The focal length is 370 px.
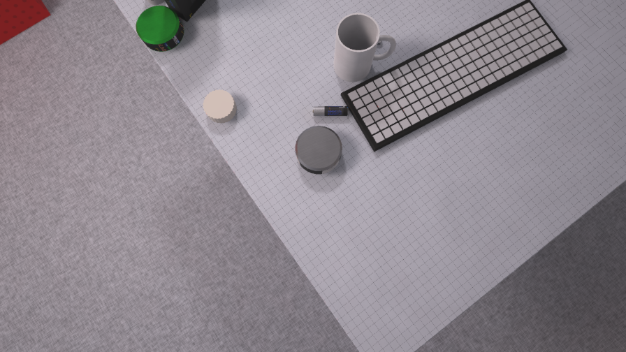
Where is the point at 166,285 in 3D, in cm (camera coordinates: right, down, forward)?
(-54.1, 40.5, 137.4)

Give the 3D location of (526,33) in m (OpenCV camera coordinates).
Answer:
(0.420, -0.281, 0.730)

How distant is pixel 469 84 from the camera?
2.324 feet

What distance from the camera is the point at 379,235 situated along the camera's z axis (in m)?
0.666

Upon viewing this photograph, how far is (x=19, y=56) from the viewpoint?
157.9cm

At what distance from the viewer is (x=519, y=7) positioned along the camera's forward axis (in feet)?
2.431

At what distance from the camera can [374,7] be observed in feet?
2.507

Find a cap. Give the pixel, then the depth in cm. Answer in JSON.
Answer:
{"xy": [219, 106], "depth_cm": 69.6}

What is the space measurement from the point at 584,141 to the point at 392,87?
374 mm

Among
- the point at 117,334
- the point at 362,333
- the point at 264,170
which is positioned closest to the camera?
the point at 362,333

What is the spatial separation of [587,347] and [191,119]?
1.701 m

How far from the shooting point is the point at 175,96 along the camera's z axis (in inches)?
60.33

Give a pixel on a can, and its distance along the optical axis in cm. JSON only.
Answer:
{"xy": [318, 149], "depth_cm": 66.5}

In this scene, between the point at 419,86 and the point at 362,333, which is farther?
the point at 419,86

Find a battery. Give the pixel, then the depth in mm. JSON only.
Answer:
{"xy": [330, 110], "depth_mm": 698}

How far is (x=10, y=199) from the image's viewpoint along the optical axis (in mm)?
1449

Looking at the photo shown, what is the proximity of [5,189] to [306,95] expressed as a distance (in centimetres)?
141.5

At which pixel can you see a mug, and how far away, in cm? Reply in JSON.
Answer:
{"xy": [358, 38], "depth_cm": 70.6}

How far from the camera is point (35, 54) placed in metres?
1.580

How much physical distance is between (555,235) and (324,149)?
1.439ft

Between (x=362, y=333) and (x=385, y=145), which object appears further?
(x=385, y=145)
